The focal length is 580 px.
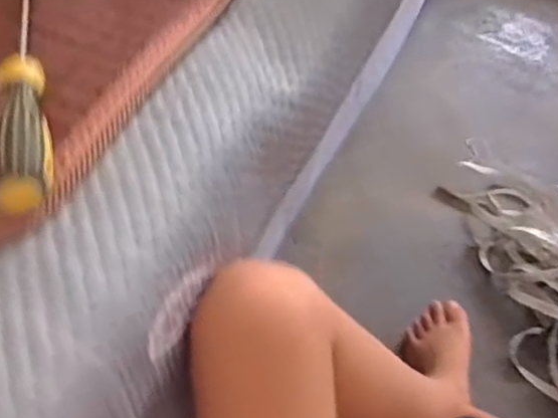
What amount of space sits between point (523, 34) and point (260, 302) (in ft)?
3.25

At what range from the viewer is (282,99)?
1.342ft

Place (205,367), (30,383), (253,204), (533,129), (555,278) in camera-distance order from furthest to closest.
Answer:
(533,129), (555,278), (253,204), (205,367), (30,383)

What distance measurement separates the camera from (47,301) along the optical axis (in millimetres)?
266

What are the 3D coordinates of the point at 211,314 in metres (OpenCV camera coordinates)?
(-0.043, 0.067, 0.361)

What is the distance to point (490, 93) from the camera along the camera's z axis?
1.04 metres

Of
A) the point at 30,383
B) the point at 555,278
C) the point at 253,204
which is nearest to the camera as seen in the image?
the point at 30,383

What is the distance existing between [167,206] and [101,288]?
0.205 ft

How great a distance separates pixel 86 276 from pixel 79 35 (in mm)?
194

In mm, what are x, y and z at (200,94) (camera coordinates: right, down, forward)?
(-51, -73, 372)

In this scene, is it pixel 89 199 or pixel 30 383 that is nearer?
pixel 30 383

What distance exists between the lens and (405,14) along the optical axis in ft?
2.30

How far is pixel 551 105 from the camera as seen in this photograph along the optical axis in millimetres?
1020

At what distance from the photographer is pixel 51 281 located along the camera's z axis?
0.27 metres

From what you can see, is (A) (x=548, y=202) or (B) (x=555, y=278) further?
(A) (x=548, y=202)

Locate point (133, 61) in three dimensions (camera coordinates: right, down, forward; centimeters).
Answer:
(-9.5, -9.5, 37.1)

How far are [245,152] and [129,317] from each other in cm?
13.8

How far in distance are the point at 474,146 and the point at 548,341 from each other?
340 mm

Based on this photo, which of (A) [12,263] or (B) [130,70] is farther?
(B) [130,70]

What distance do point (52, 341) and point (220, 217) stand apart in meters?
0.13

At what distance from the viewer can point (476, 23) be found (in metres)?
1.17

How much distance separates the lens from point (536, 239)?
30.01 inches

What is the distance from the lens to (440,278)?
798 mm
